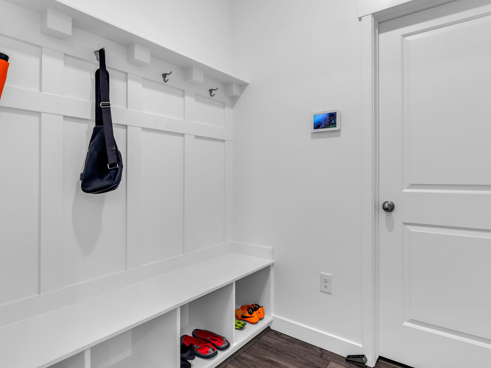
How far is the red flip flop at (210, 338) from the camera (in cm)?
172.6
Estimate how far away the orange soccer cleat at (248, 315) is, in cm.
195.5
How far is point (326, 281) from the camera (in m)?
1.826
